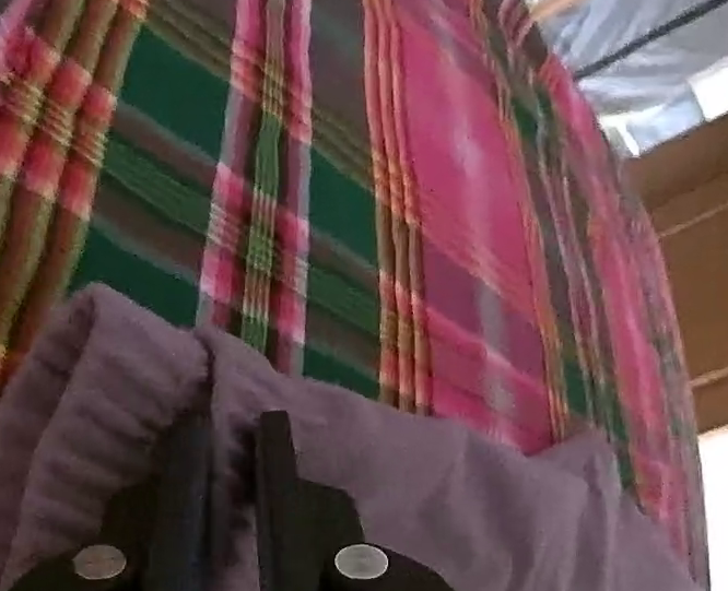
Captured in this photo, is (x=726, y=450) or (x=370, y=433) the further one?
(x=726, y=450)

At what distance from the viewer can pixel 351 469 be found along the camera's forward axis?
0.152 meters

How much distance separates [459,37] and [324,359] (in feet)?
1.026

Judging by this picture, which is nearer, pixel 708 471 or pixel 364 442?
pixel 364 442

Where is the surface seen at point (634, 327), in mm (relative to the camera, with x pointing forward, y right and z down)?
(557, 238, 30)

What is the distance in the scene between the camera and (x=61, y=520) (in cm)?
9.7

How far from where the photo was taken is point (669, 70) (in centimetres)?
190.5

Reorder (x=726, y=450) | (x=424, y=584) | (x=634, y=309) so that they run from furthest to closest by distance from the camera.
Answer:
(x=726, y=450) > (x=634, y=309) > (x=424, y=584)

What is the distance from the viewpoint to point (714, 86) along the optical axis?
195.1 cm

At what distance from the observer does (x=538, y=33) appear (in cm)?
60.5

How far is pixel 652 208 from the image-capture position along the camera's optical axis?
1982mm

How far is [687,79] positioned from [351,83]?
2.044 metres

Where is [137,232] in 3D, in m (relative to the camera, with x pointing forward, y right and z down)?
(0.161, -0.056, -0.016)

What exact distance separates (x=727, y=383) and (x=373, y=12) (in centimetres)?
153.0

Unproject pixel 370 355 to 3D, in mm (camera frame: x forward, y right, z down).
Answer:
(223, 2, 20)

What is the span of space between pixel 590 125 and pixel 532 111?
0.747 feet

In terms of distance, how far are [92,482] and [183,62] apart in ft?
0.464

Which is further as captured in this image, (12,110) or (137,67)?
(137,67)

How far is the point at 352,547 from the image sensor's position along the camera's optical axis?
0.086 meters

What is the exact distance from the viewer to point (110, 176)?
159 mm

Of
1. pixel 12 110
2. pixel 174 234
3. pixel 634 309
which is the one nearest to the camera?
pixel 12 110

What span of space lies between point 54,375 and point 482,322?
0.724 feet

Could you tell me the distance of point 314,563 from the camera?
8.6 centimetres
